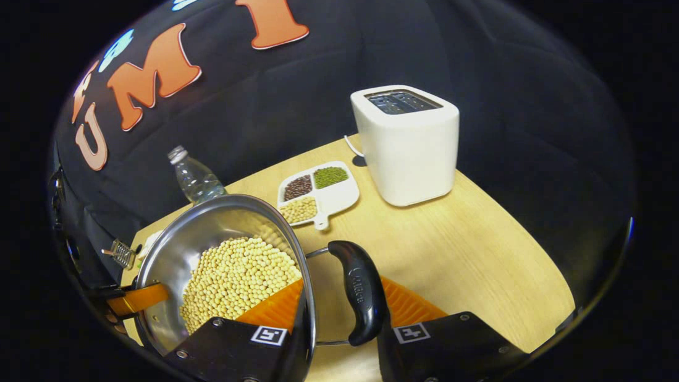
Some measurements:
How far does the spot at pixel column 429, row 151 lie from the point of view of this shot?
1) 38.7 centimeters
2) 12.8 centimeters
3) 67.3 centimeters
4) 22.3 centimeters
4
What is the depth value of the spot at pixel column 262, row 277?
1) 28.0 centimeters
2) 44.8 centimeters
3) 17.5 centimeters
3
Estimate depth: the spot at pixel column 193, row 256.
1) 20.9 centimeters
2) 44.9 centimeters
1
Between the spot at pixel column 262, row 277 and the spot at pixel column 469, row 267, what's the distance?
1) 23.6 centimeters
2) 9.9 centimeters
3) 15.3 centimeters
1
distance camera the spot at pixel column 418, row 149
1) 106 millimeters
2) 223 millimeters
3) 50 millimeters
2
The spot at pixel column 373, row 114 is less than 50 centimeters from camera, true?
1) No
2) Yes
2
